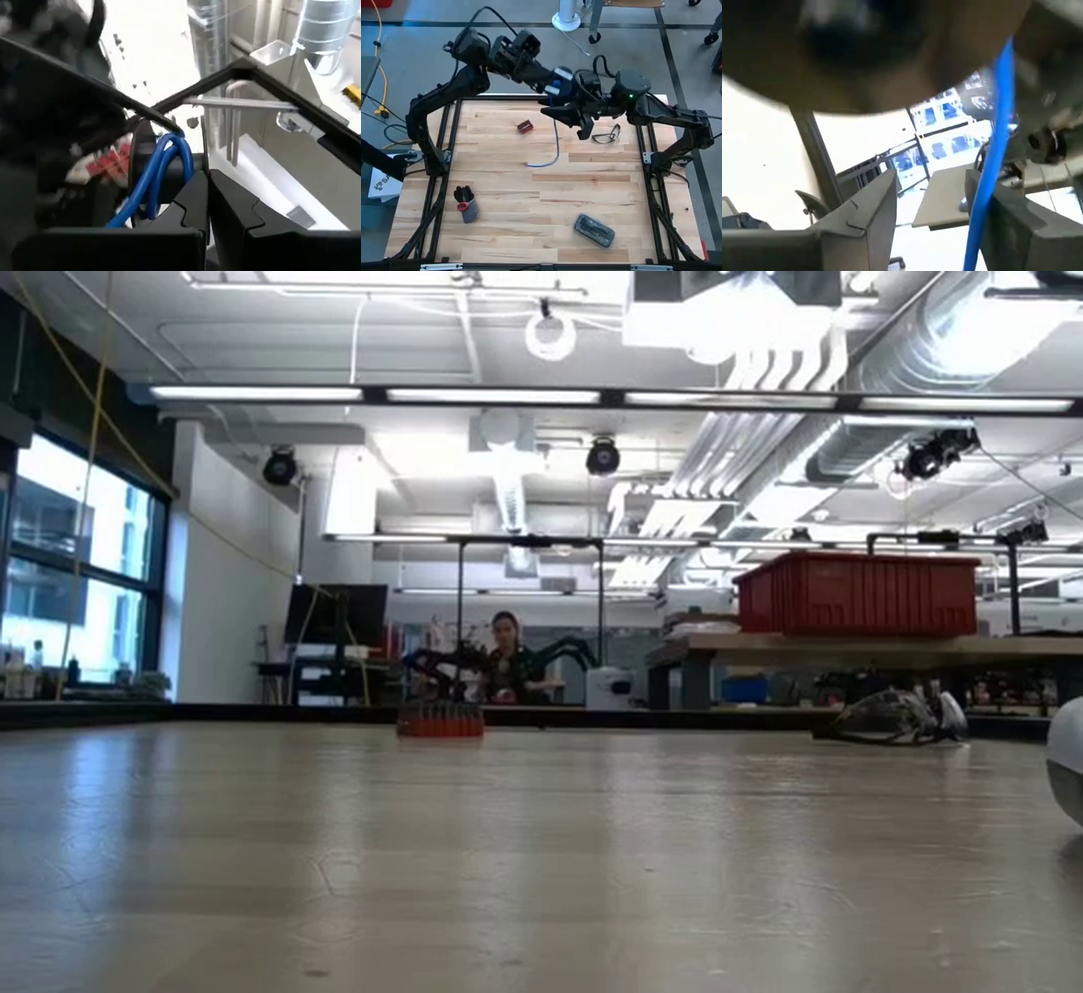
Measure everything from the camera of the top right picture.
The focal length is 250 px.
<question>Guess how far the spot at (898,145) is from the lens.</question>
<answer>3.20 m</answer>
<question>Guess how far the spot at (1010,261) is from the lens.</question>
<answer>0.07 m</answer>
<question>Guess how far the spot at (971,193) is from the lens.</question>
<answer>0.10 m</answer>
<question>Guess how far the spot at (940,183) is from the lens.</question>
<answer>1.25 m</answer>
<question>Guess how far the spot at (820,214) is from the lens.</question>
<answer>1.93 m</answer>
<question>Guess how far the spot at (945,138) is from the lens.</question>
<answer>3.40 m</answer>
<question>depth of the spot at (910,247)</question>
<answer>2.41 m</answer>
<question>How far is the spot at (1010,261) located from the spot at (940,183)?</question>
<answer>1.22 m</answer>
